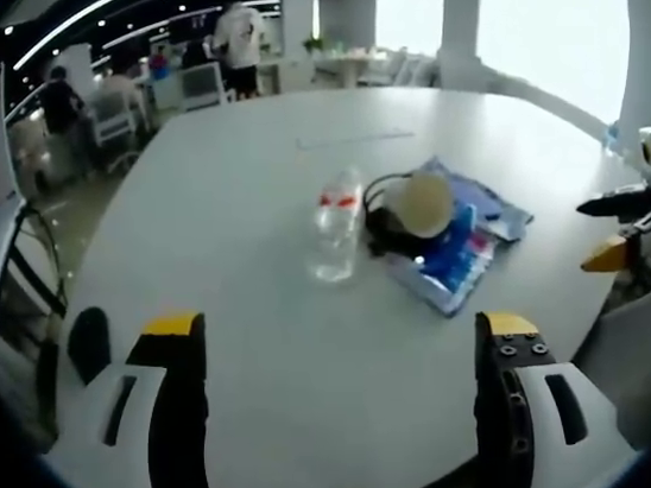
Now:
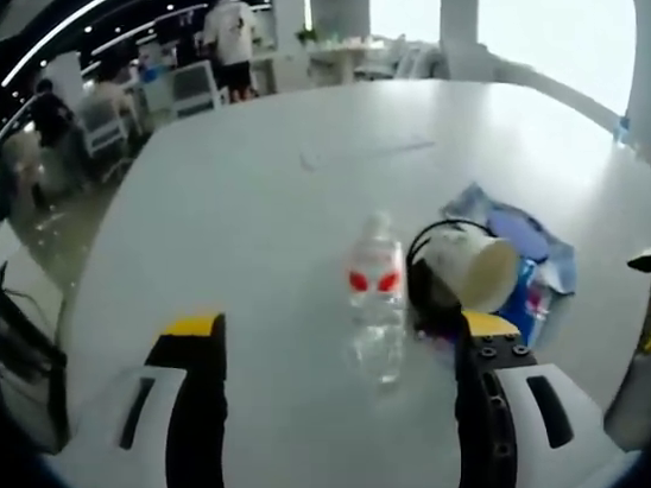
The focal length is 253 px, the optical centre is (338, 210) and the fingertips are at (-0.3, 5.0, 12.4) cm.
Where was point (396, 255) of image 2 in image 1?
[356, 190]
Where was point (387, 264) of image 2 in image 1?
[348, 193]
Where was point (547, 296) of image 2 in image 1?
[493, 241]
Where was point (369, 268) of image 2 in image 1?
[335, 195]
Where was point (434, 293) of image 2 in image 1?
[388, 226]
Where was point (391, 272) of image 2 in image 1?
[350, 197]
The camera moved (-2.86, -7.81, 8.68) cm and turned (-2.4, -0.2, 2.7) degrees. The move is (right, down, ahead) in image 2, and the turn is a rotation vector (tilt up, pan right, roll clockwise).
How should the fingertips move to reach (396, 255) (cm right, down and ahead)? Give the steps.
Match in image 1: (356, 190)
Lens distortion: small
Without the rotation = (356, 190) rotated by (2.4, 0.2, -2.7) degrees = (356, 178)
Shift in y = 178 - 255 = -77 px
Pixels from centre = 178 - 210 = -32 px
Depth = (focal length * move down - pixels from centre * move ahead) / shift = (253 * (-7.81) - (-32) * 8.68) / (-77) = (-1975.93 - (-277.76)) / (-77) = -1698.17 / (-77) = 22.1 cm
Right of the camera: about 5.2 cm
Down from the camera: about 4.1 cm
Offset = (right, down, depth) - fingertips = (5.2, 4.1, 22.1) - (-0.3, 5.0, 12.4) = (5.5, -0.9, 9.7) cm
Between the fingers? no
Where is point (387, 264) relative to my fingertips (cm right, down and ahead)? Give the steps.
Match in image 1: (348, 193)
Lens distortion: small
Without the rotation = (348, 193) rotated by (2.4, 0.2, -2.7) degrees = (348, 182)
Shift in y = 182 - 264 = -82 px
Pixels from centre = 182 - 210 = -28 px
Depth = (focal length * move down - pixels from centre * move ahead) / shift = (253 * (-7.81) - (-28) * 8.68) / (-82) = (-1975.93 - (-243.04)) / (-82) = -1732.89 / (-82) = 21.1 cm
Right of the camera: about 4.3 cm
Down from the camera: about 4.7 cm
Offset = (right, down, depth) - fingertips = (4.3, 4.7, 21.1) - (-0.3, 5.0, 12.4) = (4.6, -0.3, 8.7) cm
Between the fingers? no
